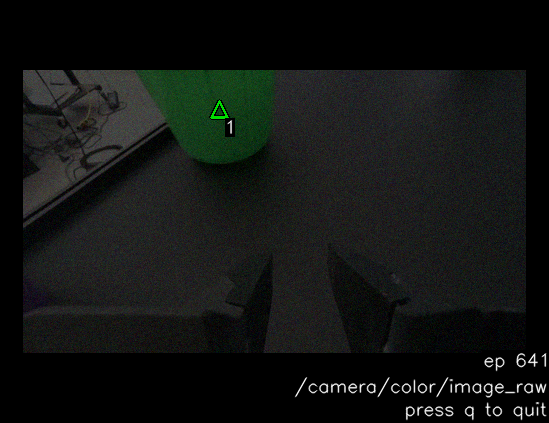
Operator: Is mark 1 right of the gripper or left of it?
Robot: left
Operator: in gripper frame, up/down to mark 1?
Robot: up: 66 millimeters
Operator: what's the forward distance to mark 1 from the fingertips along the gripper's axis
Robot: approx. 161 millimeters
